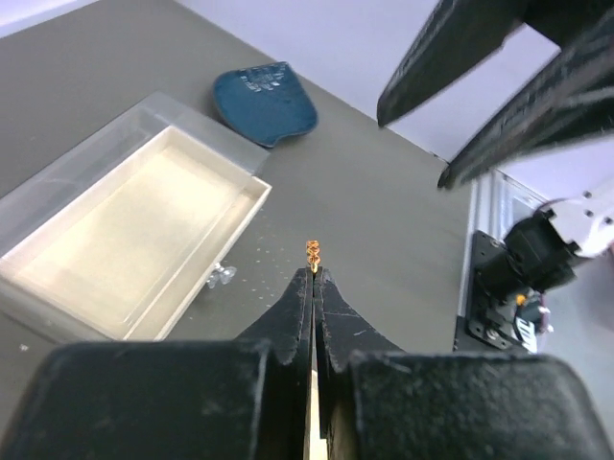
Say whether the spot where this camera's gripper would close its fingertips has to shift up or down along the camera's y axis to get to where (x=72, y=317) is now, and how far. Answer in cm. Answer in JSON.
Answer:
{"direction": "down", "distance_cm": 4.5}

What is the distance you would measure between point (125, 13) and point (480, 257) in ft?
2.26

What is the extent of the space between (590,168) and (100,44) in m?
0.86

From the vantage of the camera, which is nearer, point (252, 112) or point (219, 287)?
point (219, 287)

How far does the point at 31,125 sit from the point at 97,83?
10.9 centimetres

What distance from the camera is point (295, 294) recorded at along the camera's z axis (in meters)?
0.11

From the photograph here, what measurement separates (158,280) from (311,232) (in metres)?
0.21

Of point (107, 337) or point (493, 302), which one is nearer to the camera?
point (107, 337)

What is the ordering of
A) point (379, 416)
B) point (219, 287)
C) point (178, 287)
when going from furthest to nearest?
1. point (219, 287)
2. point (178, 287)
3. point (379, 416)

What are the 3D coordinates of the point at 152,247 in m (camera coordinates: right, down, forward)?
(-0.152, 0.016, 0.355)

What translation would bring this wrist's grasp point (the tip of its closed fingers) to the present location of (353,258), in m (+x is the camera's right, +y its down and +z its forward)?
(0.054, 0.018, 0.349)

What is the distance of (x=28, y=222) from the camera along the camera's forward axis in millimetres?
291

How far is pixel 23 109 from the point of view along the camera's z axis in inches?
17.02

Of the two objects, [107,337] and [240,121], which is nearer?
[107,337]

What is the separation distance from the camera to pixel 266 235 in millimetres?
465

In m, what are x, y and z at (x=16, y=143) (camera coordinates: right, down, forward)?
(-0.324, -0.096, 0.407)

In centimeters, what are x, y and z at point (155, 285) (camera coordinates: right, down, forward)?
(-14.1, 4.9, 33.7)

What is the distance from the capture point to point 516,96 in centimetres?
10.6

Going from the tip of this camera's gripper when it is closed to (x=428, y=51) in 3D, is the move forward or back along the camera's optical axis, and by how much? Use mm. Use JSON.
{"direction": "back", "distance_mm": 29}

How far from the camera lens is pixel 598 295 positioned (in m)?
0.66

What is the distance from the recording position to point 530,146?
0.12 meters

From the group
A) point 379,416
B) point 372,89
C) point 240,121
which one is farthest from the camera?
point 372,89

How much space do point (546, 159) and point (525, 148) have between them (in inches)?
28.17

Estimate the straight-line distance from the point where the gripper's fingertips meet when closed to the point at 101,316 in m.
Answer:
0.24

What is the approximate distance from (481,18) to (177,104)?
0.33m

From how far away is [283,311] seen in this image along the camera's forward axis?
9.9cm

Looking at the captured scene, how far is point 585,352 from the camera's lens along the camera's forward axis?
56.3 centimetres
